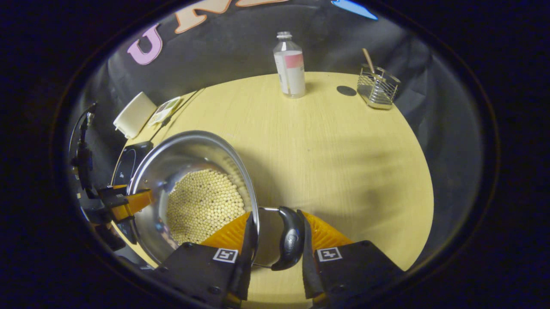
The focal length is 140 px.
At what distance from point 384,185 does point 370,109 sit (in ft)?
0.703

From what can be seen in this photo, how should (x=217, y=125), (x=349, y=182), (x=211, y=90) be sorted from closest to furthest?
(x=349, y=182)
(x=217, y=125)
(x=211, y=90)

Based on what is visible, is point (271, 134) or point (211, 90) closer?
point (271, 134)

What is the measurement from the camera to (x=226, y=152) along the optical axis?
164 millimetres

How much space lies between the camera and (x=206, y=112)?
1.124 ft

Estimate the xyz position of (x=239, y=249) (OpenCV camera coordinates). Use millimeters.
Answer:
(-25, 70, 72)

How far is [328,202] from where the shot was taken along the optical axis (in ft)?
0.607

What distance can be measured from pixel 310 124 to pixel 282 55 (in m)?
0.176

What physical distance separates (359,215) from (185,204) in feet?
0.972

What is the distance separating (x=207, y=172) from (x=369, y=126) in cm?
34.4

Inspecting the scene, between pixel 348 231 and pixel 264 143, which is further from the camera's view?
pixel 264 143

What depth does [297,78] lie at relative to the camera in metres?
0.256

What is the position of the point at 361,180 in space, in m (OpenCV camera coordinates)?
(0.141, 0.042, 0.192)

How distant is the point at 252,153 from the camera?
24.8 centimetres

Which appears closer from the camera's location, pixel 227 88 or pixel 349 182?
pixel 349 182

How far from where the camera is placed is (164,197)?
0.206 m

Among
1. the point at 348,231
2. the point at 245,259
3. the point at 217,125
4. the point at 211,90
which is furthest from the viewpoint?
the point at 211,90

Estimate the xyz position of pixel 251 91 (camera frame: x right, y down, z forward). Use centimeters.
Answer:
(-7.2, -22.5, 35.9)

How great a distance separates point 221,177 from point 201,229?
0.108 m

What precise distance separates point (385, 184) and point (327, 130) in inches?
6.33

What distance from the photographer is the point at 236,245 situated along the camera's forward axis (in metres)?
0.077

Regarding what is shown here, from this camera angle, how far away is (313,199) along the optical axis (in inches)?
7.52

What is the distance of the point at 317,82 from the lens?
0.341m
